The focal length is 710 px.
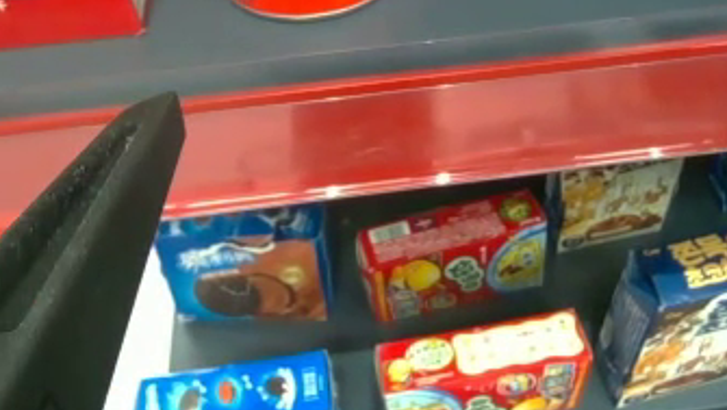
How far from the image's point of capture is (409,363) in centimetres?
46.6

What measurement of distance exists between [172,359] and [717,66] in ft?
1.50

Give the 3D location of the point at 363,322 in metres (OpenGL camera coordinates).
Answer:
(0.001, -0.092, -0.567)

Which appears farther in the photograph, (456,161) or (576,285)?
(576,285)

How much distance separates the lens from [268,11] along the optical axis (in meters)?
0.22

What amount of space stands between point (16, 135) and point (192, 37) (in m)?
0.06

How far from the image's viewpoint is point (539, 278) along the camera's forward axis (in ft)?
1.84

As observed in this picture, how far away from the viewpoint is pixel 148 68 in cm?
21.6

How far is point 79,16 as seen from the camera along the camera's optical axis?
219 millimetres

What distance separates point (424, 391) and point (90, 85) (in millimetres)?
318

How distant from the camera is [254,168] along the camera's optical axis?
0.727ft

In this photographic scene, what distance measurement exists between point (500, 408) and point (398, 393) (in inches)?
3.38

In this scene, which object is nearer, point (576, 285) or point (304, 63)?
point (304, 63)

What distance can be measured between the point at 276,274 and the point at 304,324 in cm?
5.8

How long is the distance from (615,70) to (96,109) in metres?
0.16

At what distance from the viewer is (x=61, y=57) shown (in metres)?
0.22

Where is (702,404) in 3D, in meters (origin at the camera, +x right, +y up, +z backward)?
(0.248, -0.146, -0.512)

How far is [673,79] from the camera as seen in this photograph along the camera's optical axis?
0.699 ft

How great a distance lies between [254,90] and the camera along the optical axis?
8.51 inches

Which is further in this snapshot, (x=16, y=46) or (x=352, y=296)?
(x=352, y=296)

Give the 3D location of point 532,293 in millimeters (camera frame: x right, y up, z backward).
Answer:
(137, -71, -568)
